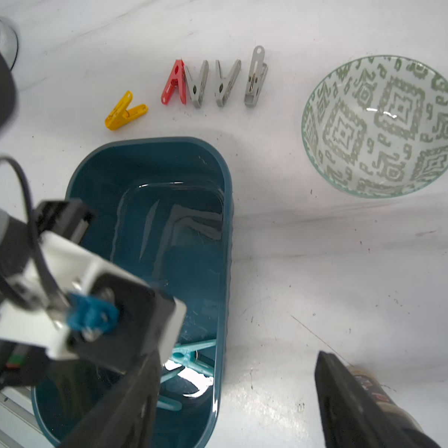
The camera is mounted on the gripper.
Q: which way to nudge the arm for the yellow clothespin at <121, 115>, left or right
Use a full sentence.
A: Relative to my fingers, the yellow clothespin at <121, 115> is on my left.
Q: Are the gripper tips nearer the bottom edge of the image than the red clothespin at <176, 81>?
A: Yes.
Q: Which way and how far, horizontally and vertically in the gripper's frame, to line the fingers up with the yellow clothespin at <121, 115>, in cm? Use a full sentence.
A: Aligning the claw with the yellow clothespin at <121, 115> in the end effector's frame takes 15.1 centimeters left and 6.0 centimeters up.
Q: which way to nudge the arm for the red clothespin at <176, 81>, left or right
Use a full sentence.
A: Relative to my fingers, the red clothespin at <176, 81> is on my left.
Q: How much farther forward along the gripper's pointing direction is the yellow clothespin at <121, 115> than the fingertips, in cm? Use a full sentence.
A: In the gripper's forward direction, the gap from the tips to the yellow clothespin at <121, 115> measures 27.7 centimeters.
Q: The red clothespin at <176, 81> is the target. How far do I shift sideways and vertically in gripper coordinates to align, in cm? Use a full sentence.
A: The sideways and vertical offset from the gripper's axis to the red clothespin at <176, 81> is 8.2 centimeters left and 9.6 centimeters up.
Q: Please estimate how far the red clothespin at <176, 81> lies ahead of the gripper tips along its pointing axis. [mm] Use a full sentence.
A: Along the tool axis, the red clothespin at <176, 81> sits beyond the tool tip by 295 millimeters.
